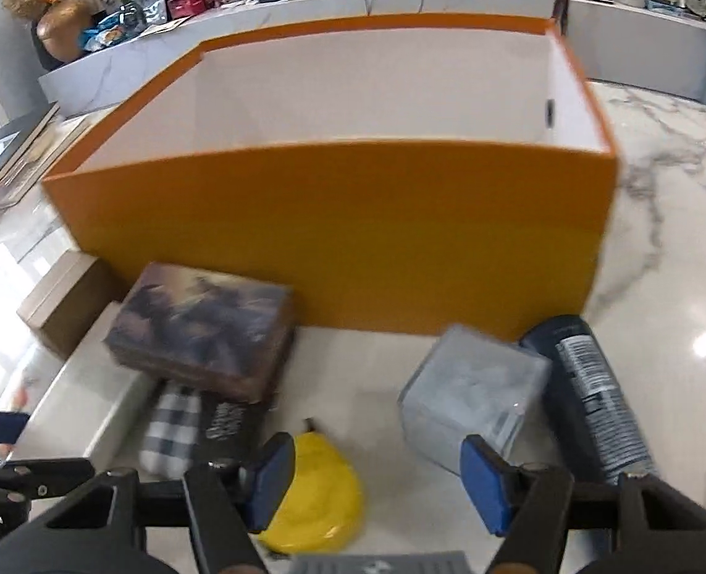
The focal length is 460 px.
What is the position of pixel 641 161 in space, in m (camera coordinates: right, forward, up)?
(0.249, 0.340, 0.117)

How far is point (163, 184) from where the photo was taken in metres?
0.204

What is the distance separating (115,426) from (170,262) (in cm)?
9.4

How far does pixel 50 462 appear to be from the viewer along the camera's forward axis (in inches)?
6.56

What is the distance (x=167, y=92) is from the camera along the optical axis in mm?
329

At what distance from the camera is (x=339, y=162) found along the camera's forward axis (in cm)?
17.6

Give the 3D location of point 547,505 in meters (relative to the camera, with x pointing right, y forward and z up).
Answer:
(0.036, 0.073, -0.040)

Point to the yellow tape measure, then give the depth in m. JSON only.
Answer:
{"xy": [319, 503], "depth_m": 0.173}

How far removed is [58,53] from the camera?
1.846 metres

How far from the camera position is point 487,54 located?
316mm

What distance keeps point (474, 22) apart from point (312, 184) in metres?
0.221

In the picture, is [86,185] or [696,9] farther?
[696,9]

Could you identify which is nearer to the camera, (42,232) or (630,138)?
(630,138)

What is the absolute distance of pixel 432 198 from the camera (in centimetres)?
17.9

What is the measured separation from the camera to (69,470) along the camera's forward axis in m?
0.173

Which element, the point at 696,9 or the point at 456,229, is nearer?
the point at 456,229

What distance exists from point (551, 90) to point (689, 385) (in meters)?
0.235

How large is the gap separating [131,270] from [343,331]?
13.6cm
